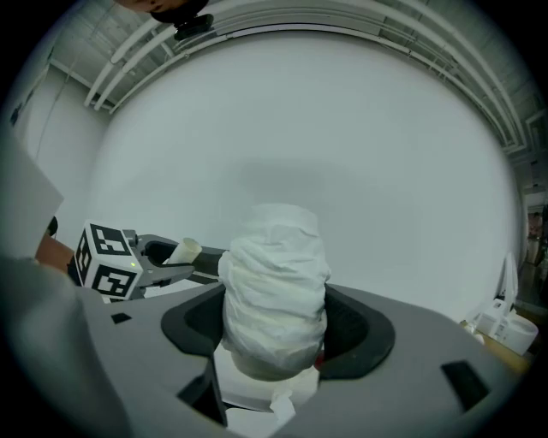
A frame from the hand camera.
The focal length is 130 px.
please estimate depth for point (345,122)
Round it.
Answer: 34 cm
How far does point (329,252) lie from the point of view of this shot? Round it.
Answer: 33 cm
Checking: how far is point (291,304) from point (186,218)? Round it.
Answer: 45 cm
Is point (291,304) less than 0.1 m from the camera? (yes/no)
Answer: Yes
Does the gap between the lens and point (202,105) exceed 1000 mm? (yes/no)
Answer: No
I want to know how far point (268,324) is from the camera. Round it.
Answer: 7 cm
